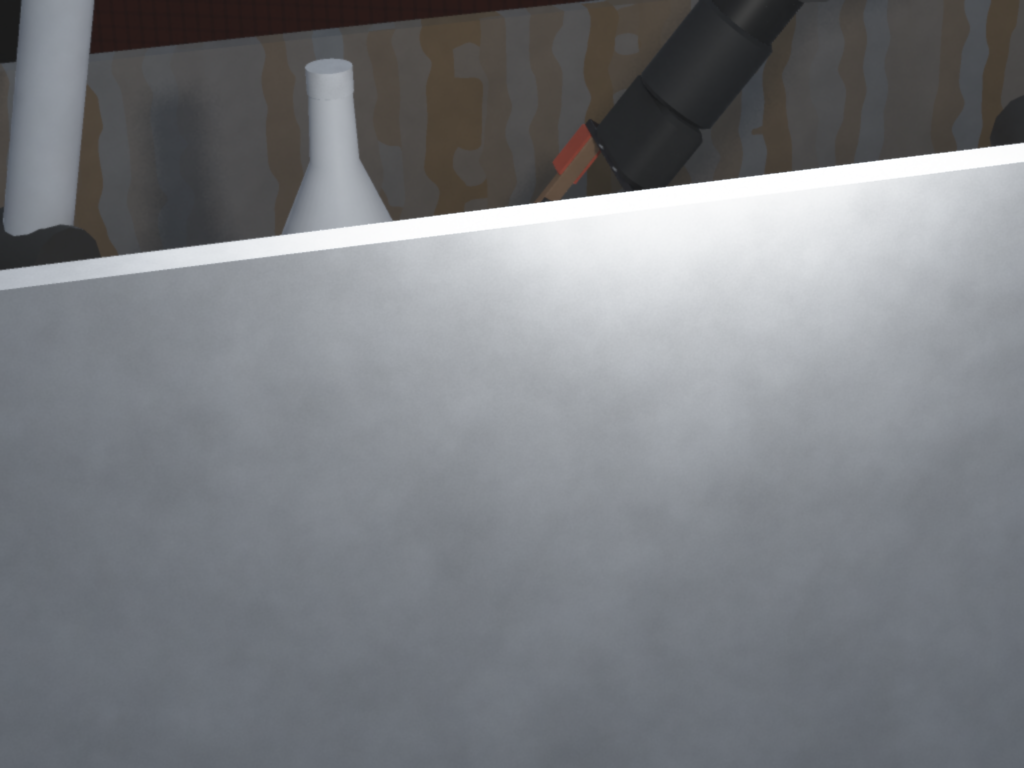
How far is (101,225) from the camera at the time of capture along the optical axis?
6.807 ft

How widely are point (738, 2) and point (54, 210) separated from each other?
0.524m

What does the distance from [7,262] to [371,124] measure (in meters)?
0.426

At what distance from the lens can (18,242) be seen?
1.774 m

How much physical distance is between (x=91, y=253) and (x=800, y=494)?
83.1 cm

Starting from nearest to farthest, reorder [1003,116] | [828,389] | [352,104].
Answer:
1. [828,389]
2. [352,104]
3. [1003,116]

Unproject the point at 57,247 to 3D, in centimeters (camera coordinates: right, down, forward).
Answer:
(-32.7, -9.8, 177.2)

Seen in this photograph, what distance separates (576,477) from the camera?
1074 mm

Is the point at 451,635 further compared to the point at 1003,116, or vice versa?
the point at 1003,116

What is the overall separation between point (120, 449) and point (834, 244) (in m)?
0.315

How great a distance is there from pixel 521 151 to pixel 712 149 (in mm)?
177

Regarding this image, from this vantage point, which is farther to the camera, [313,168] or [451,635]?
[313,168]

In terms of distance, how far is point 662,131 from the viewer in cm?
161.4

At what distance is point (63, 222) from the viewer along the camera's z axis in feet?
5.856

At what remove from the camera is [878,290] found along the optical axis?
3.522 ft

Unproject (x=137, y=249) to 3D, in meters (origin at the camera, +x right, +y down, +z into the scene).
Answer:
(-0.318, -0.114, 2.092)

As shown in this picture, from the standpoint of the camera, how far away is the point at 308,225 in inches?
62.40

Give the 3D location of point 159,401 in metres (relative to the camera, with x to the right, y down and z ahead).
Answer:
(-0.144, 0.007, 1.007)

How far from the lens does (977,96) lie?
2.240m

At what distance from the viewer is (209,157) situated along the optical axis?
2074 mm

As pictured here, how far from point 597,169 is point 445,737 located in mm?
1118

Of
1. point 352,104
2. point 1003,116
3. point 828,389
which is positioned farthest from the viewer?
point 1003,116
